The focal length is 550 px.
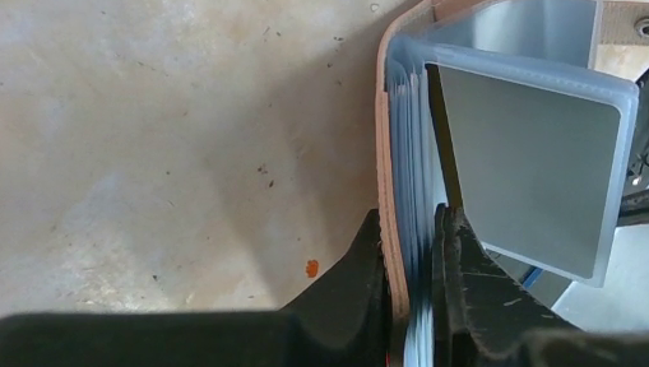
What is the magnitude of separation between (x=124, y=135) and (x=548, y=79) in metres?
0.096

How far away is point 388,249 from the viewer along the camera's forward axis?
0.352 feet

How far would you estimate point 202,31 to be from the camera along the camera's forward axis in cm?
12.1

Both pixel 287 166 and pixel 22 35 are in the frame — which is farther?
pixel 287 166

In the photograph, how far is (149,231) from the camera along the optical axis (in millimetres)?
136

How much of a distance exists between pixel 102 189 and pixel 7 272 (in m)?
0.023

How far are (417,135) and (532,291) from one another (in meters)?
0.215

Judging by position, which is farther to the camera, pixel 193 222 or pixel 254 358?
pixel 193 222

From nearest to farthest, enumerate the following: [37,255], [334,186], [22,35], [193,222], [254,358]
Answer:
[254,358] → [22,35] → [37,255] → [193,222] → [334,186]

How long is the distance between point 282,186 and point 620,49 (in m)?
0.213

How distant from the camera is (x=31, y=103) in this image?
107 mm

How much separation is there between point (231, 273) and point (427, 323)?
0.063 meters

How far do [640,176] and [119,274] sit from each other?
0.346 metres

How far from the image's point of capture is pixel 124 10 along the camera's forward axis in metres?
0.109

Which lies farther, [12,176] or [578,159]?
[578,159]

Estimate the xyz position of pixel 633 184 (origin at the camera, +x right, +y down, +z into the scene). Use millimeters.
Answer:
(213, 1, 352)

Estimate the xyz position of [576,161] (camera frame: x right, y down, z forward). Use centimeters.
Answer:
(6.8, -0.6, 14.0)

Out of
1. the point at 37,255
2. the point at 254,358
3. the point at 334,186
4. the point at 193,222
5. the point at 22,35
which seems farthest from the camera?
the point at 334,186

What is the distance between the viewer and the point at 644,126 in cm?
33.4

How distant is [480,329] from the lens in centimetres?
7.4

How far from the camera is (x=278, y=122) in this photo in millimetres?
144

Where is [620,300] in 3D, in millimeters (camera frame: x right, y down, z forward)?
(268, 107, 469)

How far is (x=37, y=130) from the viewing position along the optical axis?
0.110 m
